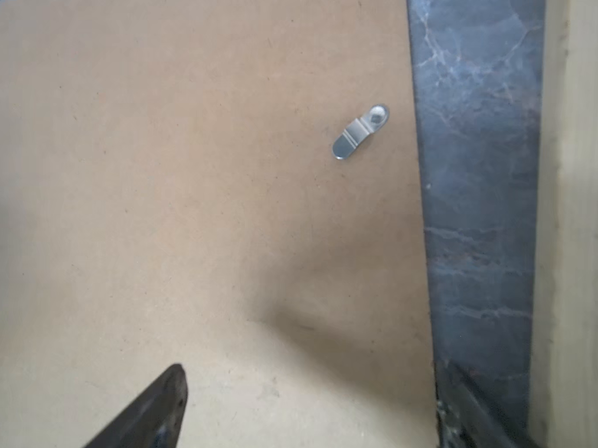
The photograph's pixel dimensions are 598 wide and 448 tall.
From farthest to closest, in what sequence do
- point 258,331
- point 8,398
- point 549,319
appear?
point 8,398, point 258,331, point 549,319

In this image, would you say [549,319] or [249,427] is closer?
[549,319]

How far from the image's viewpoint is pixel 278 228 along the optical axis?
0.113 meters

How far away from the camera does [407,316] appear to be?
92mm

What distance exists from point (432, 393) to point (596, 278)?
2.03 inches

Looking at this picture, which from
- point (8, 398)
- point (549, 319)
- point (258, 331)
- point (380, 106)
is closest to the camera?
point (549, 319)

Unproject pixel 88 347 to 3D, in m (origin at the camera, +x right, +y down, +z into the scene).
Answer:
(-0.117, 0.064, 0.171)

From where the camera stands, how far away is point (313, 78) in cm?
10.6

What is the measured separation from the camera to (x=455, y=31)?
3.32 inches

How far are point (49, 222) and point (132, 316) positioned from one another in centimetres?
9.1

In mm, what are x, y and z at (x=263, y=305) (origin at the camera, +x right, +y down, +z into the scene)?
(-13, 29, 117)

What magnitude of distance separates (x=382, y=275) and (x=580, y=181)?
55mm

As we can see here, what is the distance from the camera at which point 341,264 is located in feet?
0.333

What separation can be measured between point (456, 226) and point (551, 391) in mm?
44

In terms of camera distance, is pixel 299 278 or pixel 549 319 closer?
pixel 549 319

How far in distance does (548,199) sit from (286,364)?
96 mm

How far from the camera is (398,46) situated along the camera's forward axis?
0.301 ft

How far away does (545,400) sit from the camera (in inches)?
2.89

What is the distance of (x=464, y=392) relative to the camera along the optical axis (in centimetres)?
7.9

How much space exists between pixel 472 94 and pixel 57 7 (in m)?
0.242

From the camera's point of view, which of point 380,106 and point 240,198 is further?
point 240,198

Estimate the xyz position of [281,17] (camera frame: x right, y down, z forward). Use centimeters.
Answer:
(-0.7, -7.5, 11.1)

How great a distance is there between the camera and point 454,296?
8.5 cm
